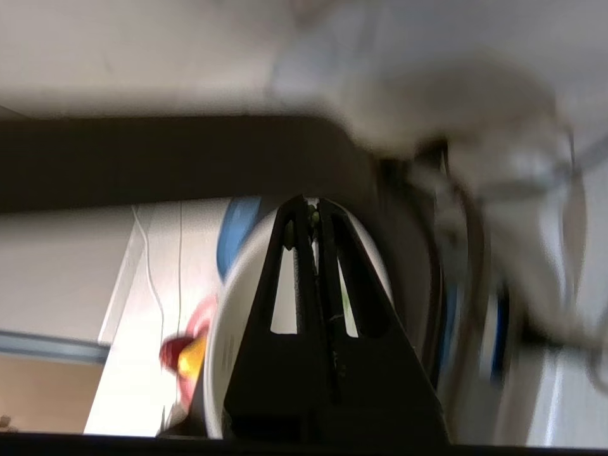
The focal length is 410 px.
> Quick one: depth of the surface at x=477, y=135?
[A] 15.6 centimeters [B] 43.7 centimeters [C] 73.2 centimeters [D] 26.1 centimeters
[B] 43.7 centimeters
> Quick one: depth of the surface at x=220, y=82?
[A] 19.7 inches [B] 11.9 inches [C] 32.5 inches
[A] 19.7 inches
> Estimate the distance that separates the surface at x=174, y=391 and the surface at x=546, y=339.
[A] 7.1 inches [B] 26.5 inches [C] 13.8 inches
[B] 26.5 inches
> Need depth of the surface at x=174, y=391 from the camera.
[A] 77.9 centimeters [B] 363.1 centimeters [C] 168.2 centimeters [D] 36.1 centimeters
[A] 77.9 centimeters
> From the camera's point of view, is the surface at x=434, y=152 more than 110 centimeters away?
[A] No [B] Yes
[A] No
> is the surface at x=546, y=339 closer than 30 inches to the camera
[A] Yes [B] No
[A] Yes
